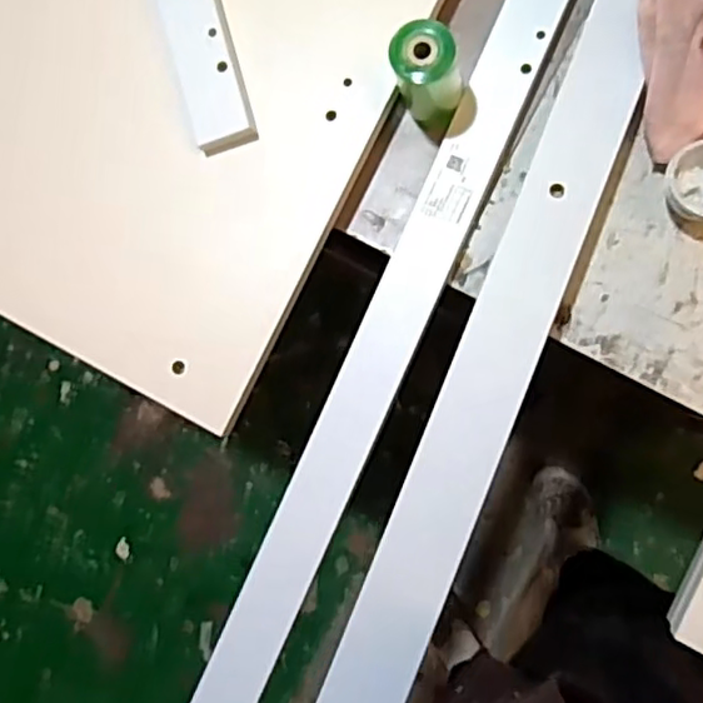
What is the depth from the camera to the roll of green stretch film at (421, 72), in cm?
59.8
